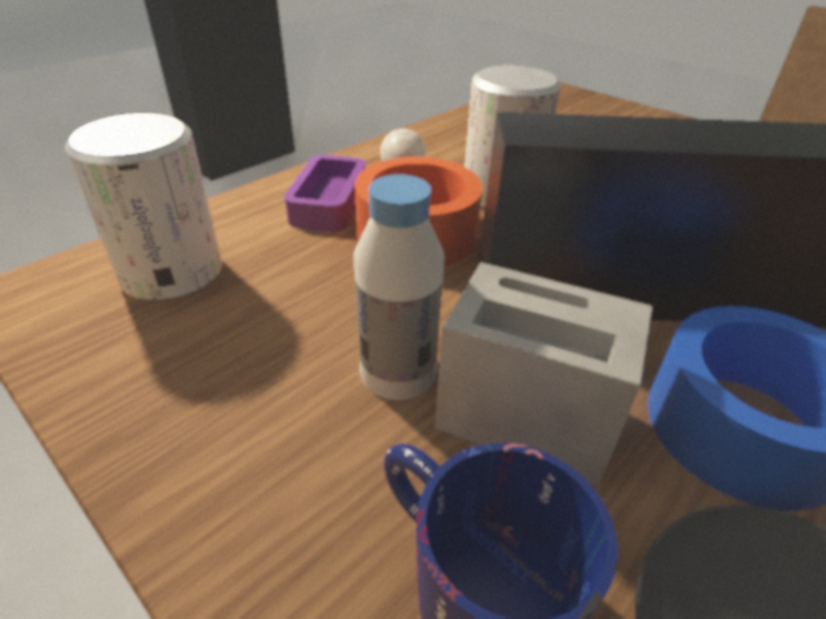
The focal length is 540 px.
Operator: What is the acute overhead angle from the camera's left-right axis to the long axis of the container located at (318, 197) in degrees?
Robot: About 81°
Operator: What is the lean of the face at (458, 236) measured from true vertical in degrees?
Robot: About 0°
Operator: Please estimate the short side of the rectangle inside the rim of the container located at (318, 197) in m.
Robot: About 0.038m
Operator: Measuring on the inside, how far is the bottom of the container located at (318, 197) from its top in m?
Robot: About 0.017m
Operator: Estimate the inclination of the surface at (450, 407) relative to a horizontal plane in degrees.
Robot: About 90°
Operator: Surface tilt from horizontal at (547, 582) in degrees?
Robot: About 0°
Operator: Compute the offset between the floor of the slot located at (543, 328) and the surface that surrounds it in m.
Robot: About 0.015m
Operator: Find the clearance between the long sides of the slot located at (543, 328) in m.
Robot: About 0.021m
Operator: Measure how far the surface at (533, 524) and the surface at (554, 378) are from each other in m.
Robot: About 0.067m
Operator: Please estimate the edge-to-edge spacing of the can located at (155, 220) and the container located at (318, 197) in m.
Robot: About 0.069m
